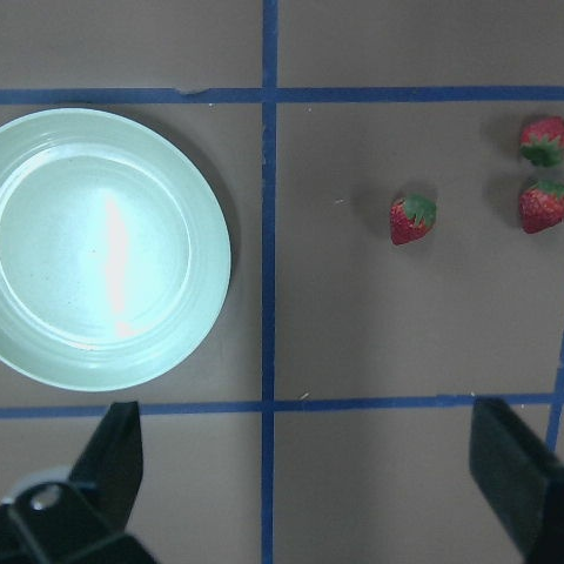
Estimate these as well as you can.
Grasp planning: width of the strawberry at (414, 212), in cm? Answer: I'd estimate 3.0 cm.
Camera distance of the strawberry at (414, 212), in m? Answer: 0.373 m.
